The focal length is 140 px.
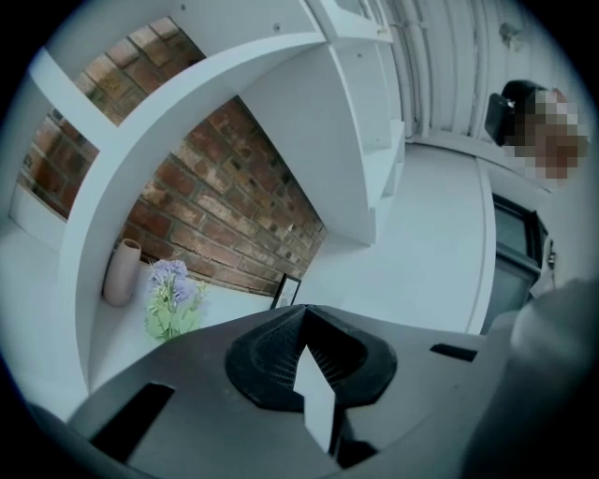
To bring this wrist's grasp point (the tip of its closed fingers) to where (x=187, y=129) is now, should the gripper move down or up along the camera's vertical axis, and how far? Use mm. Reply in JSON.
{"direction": "up", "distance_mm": 222}

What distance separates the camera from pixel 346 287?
60.8 centimetres

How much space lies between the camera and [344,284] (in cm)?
61.7

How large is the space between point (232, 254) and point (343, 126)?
0.46 metres

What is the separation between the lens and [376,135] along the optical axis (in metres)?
0.45

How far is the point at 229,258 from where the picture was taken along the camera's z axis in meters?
0.44

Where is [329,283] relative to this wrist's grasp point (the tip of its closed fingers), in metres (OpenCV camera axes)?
(0.121, 0.166, 0.540)

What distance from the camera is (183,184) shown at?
0.27 m

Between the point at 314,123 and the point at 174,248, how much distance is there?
0.45m

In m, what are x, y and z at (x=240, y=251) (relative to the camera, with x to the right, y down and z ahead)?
(-0.216, 0.049, 0.464)

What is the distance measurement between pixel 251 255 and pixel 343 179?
405 mm

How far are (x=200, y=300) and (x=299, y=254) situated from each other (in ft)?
1.80

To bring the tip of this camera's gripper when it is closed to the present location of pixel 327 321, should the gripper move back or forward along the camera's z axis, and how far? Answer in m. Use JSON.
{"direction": "back", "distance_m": 0.026}

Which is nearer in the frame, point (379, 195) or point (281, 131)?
point (281, 131)

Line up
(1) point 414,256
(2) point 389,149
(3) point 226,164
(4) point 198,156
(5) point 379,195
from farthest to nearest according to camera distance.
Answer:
(1) point 414,256 > (2) point 389,149 > (5) point 379,195 > (3) point 226,164 > (4) point 198,156

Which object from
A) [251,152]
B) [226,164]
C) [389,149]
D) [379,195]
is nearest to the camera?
[226,164]

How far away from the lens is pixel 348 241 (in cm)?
70.1

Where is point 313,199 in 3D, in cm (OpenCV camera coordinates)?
(4.0, -14.6, 54.3)

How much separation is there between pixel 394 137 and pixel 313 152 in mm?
479

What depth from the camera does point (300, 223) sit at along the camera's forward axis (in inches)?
26.25

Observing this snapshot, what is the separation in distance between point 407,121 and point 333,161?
1.33 metres

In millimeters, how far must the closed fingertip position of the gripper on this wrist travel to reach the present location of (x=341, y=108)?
285

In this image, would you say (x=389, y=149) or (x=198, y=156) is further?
(x=389, y=149)

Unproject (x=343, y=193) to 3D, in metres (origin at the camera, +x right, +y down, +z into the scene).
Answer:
(0.120, -0.131, 0.404)

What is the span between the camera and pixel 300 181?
0.47 meters

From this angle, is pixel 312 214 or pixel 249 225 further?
pixel 312 214

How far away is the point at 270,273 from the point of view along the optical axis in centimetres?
61.5
